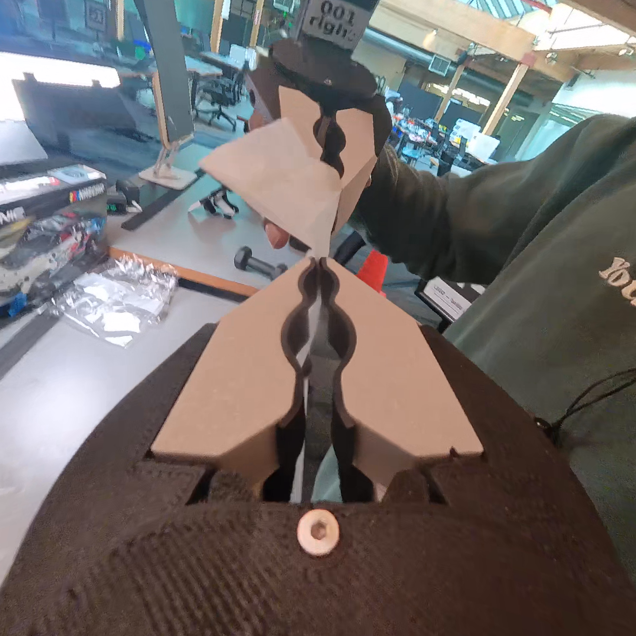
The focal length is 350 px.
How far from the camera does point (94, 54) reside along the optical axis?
3004 mm

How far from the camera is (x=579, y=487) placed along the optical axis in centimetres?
6.2

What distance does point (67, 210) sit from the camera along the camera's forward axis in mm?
726

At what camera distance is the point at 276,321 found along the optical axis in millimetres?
98

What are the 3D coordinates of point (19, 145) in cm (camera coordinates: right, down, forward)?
(-58.3, -34.0, 66.3)

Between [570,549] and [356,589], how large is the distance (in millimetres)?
33

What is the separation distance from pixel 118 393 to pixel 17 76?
522mm

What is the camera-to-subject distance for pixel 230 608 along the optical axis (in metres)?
0.046

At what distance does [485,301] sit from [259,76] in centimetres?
27.0

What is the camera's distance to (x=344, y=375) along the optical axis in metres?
0.082

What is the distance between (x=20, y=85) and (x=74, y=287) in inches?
18.72

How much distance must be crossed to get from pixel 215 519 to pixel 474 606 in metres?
0.036

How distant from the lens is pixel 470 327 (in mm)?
331

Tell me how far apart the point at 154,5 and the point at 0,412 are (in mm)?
1230

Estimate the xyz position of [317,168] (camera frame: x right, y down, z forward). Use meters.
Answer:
(0.000, -0.069, 0.154)

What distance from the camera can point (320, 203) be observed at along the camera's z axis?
153mm

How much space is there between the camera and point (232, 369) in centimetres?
8.3

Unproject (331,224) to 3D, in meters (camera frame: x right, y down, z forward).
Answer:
(0.006, -0.044, 0.156)
